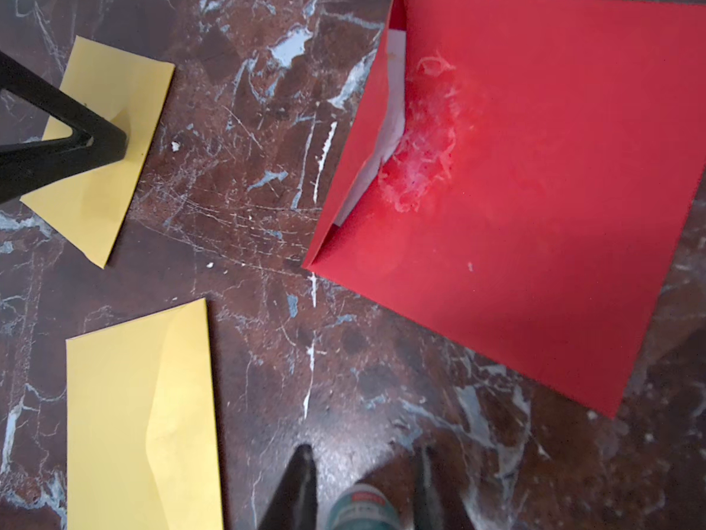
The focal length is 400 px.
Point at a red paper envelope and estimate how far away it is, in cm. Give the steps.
Pixel: (524, 158)
Endpoints: (363, 96), (687, 213)
Apparent span = √((687 - 363)² + (213 - 96)²) = 344 px
Real span ≈ 10.8 cm
Depth = focal length × real span / apparent span = 400 × 10.8 / 344 = 12.6 cm
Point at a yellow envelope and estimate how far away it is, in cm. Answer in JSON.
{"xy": [145, 484], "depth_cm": 18.2}
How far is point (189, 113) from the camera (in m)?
0.206
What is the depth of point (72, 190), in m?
0.243
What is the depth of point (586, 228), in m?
0.117
